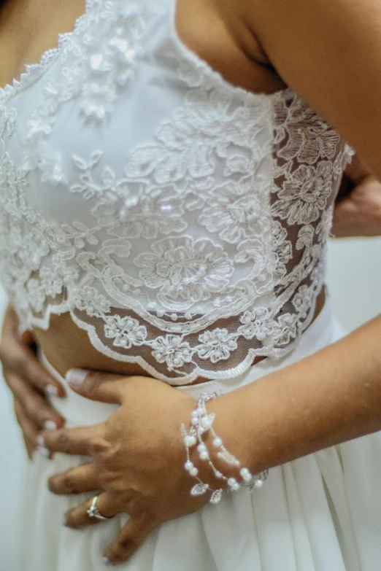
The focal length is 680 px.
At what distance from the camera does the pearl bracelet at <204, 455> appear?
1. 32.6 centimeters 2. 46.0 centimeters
2

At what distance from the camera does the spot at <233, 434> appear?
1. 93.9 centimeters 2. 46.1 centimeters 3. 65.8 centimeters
2

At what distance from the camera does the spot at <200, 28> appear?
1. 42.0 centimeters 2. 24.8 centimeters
1

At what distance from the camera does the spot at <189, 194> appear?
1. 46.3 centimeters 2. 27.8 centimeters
1

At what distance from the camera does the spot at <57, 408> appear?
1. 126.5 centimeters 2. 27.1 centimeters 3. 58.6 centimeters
3

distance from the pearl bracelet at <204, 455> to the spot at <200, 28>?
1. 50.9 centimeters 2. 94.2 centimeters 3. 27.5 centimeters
3

